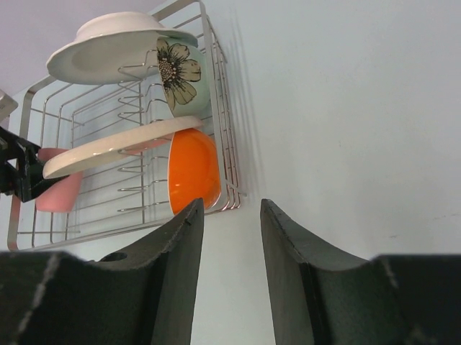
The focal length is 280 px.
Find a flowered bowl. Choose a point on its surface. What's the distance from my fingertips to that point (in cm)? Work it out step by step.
Where the fingertips would meet: at (231, 206), depth ≈ 14.9 cm
Flowered bowl: at (181, 61), depth ≈ 34.1 cm
Forward = object depth − fingertip depth = 34.1 − 14.9 = 19.2 cm
Right of the fingertips ≈ -6.2 cm
Down from the fingertips ≈ -15.4 cm
Distance = √(forward² + right² + down²) = √(19.2² + (-6.2)² + (-15.4)²) = 25.4 cm
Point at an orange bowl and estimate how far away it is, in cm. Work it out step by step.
Position in the image: (192, 162)
Opposite edges: (168, 173), (218, 168)
Size in the image = √((218 − 168)² + (173 − 168)²) = 50 px
Real size ≈ 5.6 cm
Depth = focal length × real size ÷ size in the image = 280 × 5.6 ÷ 50 = 31.4 cm
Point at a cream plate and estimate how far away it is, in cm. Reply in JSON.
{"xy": [114, 147], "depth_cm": 26.9}
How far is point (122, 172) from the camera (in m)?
0.52
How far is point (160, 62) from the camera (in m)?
0.33
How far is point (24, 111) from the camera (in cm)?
51.9
